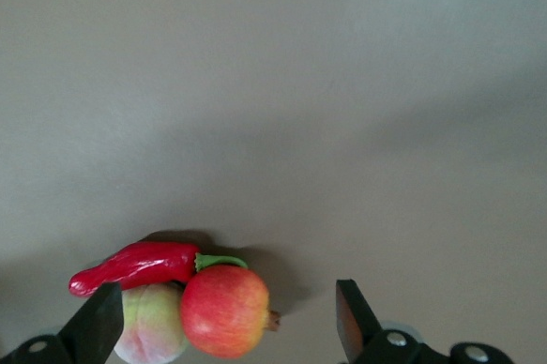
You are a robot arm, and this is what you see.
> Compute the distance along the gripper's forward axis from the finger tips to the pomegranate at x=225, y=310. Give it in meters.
0.119 m
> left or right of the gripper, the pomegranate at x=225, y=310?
left
